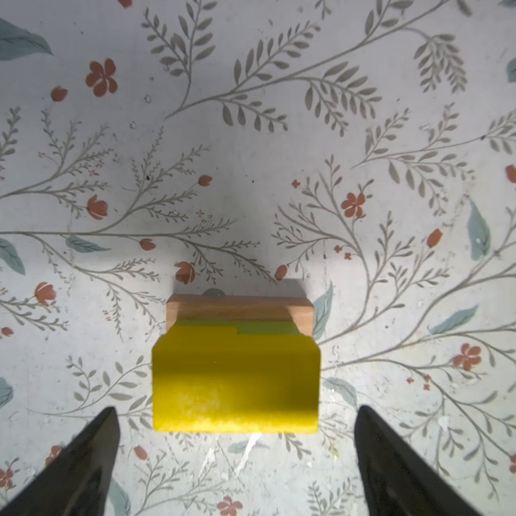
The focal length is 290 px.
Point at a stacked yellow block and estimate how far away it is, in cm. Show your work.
Pixel: (236, 384)
Opposite edges: (152, 374), (319, 376)
Size in pixels = sqrt((319 - 152)**2 + (376 - 374)**2) = 167 px
True size ~ 5.8 cm
Depth = focal length * true size / size in pixels = 290 * 5.8 / 167 = 10.1 cm
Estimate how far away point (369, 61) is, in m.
0.15
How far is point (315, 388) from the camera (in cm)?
10.3
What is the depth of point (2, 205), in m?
0.15
